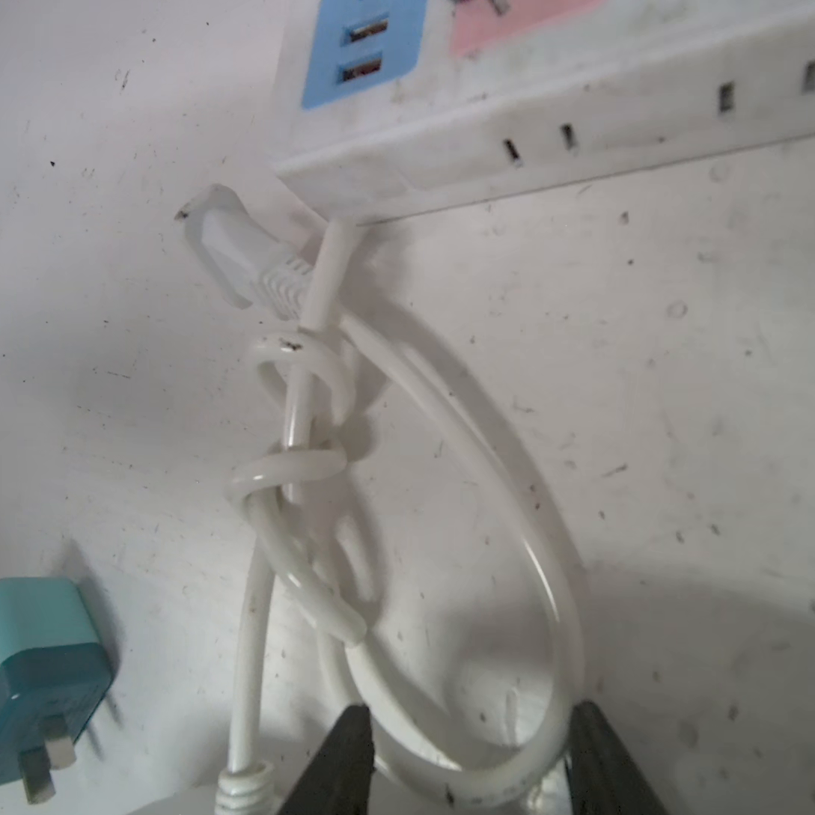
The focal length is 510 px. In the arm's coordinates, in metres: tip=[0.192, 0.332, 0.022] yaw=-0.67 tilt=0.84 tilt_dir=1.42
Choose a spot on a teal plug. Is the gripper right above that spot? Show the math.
Teal plug: at (25, 671)
Where the gripper would land: (495, 712)
Offset right in the picture ≈ -0.133 m
Offset up in the picture ≈ 0.002 m
Picture right, in the arm's axes = (cos(yaw), sin(yaw)) = (cos(-0.67), sin(-0.67)) = (0.784, -0.621)
Picture up, in the arm's axes = (-sin(yaw), cos(yaw)) = (0.621, 0.784)
Move = offset right × picture right + offset up × picture up = -0.133 × (0.784, -0.621) + 0.002 × (0.621, 0.784) = (-0.103, 0.084) m
New position = tip + move = (0.192, 0.332) + (-0.103, 0.084) = (0.089, 0.416) m
Distance to move = √((-0.103)² + 0.084²) = 0.133 m
Lined up (within 0.02 m)? 0.133 ≥ 0.02, so no
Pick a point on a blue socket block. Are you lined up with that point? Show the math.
Blue socket block: at (370, 32)
Where the gripper would land: (495, 712)
Offset right in the picture ≈ -0.017 m
Offset up in the picture ≈ 0.145 m
Picture right, in the arm's axes = (cos(yaw), sin(yaw)) = (cos(-0.67), sin(-0.67)) = (0.784, -0.621)
Picture up, in the arm's axes = (-sin(yaw), cos(yaw)) = (0.621, 0.784)
Move = offset right × picture right + offset up × picture up = -0.017 × (0.784, -0.621) + 0.145 × (0.621, 0.784) = (0.077, 0.124) m
New position = tip + move = (0.192, 0.332) + (0.077, 0.124) = (0.269, 0.456) m
Distance to move = √(0.077² + 0.124²) = 0.146 m
Lined up (within 0.02 m)? 0.146 ≥ 0.02, so no
